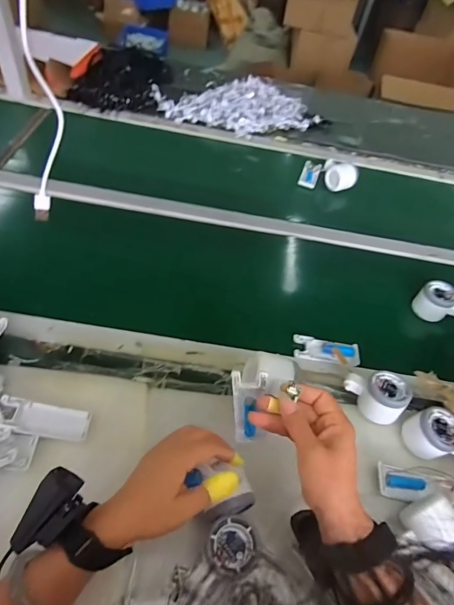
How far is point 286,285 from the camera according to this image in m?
0.855

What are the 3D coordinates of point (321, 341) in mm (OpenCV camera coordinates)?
(152, 64, 606)

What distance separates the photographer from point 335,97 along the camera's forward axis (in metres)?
1.368

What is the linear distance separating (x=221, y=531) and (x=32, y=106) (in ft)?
3.329

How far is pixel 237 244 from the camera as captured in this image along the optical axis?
0.858 meters

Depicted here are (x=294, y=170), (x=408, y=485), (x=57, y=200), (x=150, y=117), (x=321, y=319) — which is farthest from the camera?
(x=150, y=117)

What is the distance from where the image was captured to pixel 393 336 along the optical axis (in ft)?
2.463

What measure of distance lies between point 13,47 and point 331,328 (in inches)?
38.34

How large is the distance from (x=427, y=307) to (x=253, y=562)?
20.28 inches

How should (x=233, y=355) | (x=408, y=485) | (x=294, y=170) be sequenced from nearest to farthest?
(x=408, y=485) → (x=233, y=355) → (x=294, y=170)

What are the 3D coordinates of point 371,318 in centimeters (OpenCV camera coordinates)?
(29.9, 3.3, 78.2)

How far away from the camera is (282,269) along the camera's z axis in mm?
854

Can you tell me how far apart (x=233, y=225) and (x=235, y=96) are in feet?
1.369

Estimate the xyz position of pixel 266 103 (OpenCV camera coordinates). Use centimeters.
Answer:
(10.9, -54.2, 107.5)

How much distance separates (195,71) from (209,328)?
2.845 ft

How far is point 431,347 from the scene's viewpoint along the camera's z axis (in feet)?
2.302

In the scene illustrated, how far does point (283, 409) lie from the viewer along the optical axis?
36.7cm

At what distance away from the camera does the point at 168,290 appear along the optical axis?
0.822 m

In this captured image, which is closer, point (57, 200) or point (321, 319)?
point (57, 200)

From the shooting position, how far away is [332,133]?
1132mm

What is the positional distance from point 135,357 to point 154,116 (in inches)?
29.90

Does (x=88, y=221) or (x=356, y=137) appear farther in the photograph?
(x=356, y=137)

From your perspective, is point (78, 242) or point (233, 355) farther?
point (78, 242)
